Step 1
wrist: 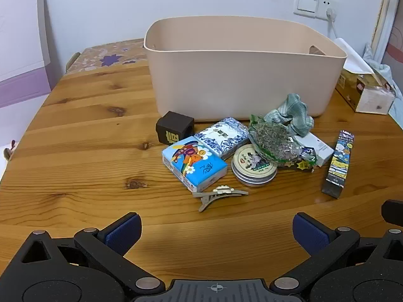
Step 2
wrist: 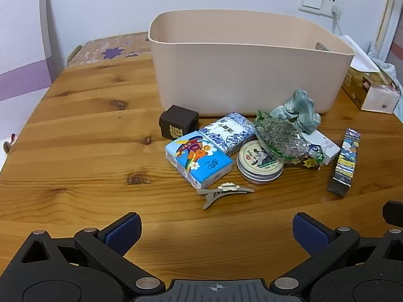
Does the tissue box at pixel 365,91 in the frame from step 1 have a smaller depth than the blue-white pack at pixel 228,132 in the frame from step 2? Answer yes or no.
No
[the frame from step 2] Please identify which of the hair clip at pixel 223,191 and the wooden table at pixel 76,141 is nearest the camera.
The hair clip
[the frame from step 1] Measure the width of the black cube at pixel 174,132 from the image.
Approx. 2.0 inches
